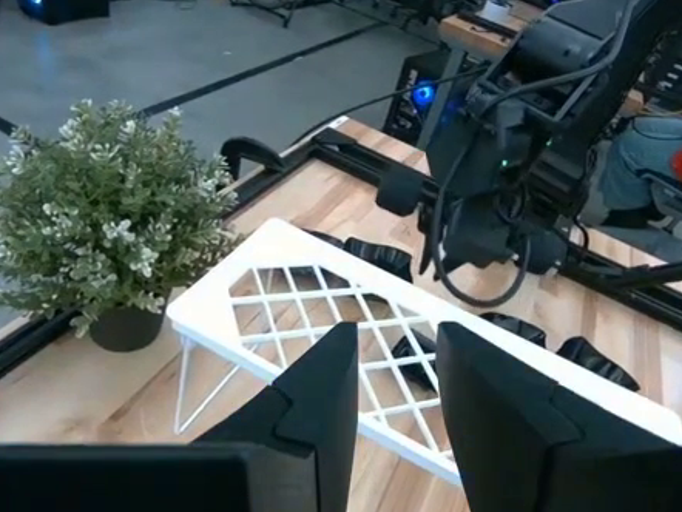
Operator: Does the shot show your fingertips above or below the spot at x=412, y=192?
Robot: Below.
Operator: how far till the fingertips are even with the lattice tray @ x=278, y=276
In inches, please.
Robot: 11.0 in.
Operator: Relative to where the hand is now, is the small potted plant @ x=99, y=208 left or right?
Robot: Left.
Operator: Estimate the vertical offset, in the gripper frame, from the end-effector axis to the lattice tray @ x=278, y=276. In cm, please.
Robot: Down: 9.5 cm.
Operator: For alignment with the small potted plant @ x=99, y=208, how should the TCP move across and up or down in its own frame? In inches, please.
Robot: Left: 7.4 in, then down: 1.1 in.
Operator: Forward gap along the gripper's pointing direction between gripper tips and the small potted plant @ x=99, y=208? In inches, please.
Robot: 9.3 in.
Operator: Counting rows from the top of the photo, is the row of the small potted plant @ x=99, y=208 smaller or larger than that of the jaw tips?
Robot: Smaller.
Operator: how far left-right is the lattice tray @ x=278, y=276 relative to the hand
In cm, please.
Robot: Left: 7.3 cm.
